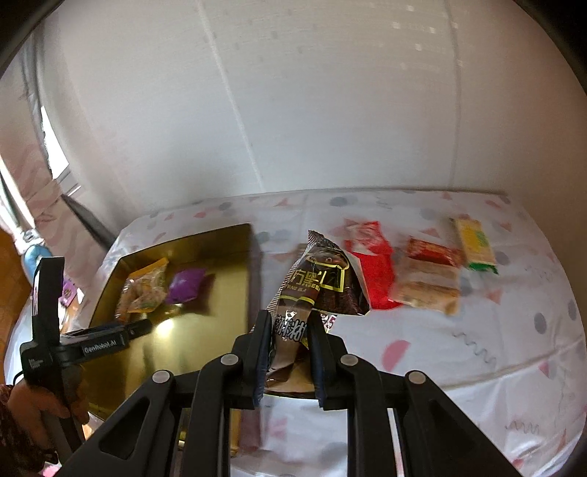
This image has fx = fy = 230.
What is the distance between the camera and the spot at pixel (451, 394) (inches)?
5.4
Work out how far the spot at pixel (327, 375) is from the camera's viewpoint. In inches, please.
2.8
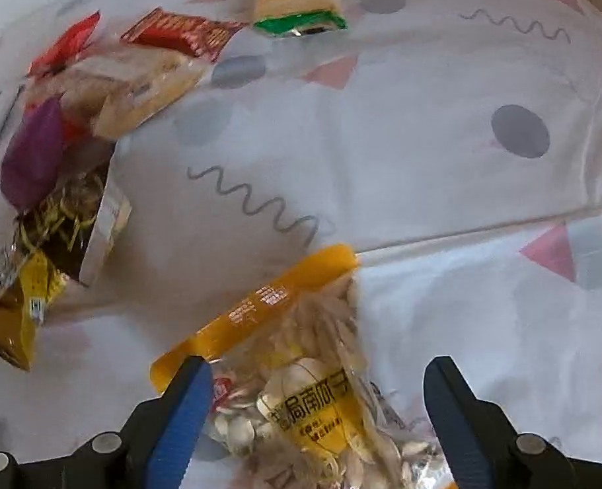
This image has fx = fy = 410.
What is the distance between the camera and the spot at pixel (546, 297) (inches)?
5.1
Work out how far the spot at pixel (18, 376) is from the camera's viewpoint. In inches, please.
5.7
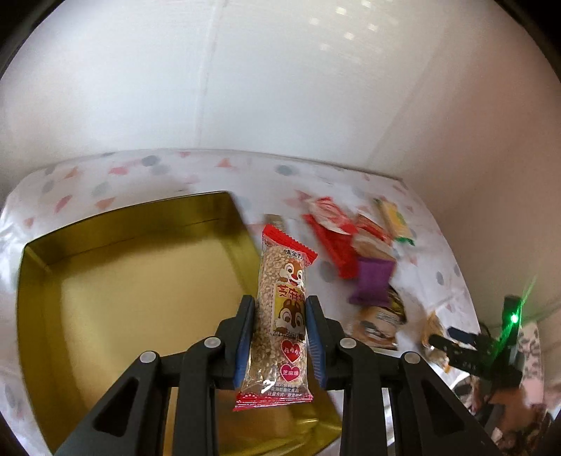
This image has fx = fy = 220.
What is the distance between the camera and the spot at pixel (264, 85) (inches)?
10.1
Work out how far the spot at pixel (414, 158) is from the camera's viewpoint. In inches, please.
17.9
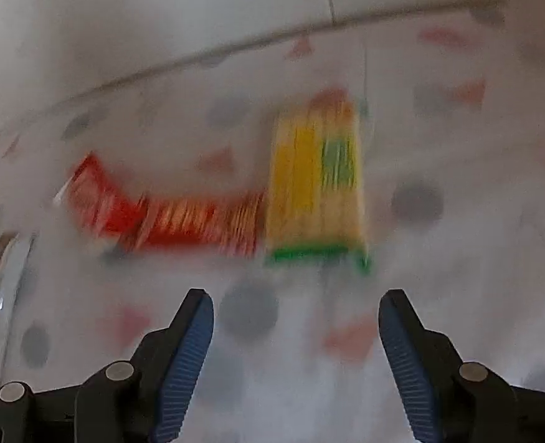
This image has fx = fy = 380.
What is the distance between the camera and the spot at pixel (322, 404) (inches)?
5.9
Work out how far the spot at pixel (2, 19) is from the camera's viewpoint. In inches, please.
9.4
